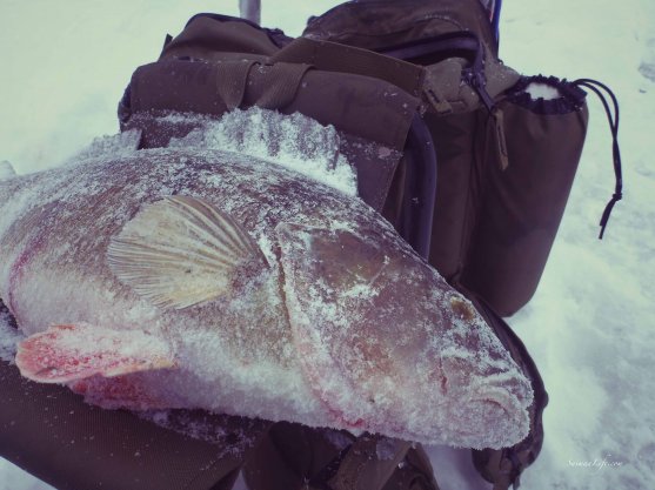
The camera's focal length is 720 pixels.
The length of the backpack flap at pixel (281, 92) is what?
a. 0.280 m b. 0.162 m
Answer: a
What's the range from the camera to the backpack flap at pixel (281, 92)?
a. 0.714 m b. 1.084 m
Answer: a
